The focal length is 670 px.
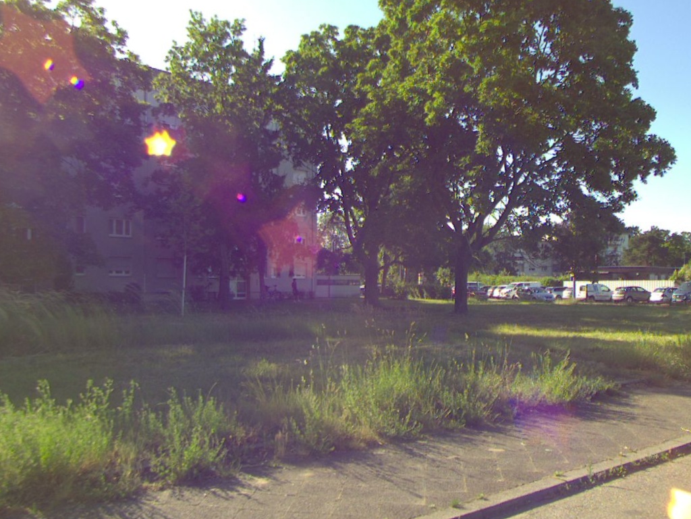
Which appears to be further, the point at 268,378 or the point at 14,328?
the point at 14,328

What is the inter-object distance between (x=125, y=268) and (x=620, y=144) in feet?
115

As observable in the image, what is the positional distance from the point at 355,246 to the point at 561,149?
13.0 meters

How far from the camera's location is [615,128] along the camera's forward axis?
26848 mm

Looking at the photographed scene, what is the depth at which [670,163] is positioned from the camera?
23760mm

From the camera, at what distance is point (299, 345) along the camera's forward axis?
13.1 meters

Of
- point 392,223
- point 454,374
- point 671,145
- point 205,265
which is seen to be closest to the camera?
point 454,374

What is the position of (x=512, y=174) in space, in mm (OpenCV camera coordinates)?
(6679, -3233, 26671)

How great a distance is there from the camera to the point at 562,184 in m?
22.7

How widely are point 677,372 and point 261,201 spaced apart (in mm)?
29256

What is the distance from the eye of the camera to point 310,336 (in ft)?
48.9

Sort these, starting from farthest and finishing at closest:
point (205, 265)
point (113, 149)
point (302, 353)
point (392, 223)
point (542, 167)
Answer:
point (205, 265)
point (113, 149)
point (392, 223)
point (542, 167)
point (302, 353)

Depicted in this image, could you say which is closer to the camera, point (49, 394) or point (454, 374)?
point (49, 394)

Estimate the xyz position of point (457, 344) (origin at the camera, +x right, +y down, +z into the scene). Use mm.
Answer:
(2231, 1638, 13244)

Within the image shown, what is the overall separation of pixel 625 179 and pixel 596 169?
4012 mm

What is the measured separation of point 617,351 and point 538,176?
15413 mm

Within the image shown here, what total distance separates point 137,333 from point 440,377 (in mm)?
7737

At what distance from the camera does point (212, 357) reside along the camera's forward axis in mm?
10712

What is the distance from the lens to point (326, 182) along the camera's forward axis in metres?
37.5

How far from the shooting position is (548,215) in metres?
28.0

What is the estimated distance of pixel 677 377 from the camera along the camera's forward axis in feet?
32.4

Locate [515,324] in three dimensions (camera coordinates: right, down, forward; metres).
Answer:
(5.33, 1.93, 20.74)

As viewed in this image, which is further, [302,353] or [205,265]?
[205,265]
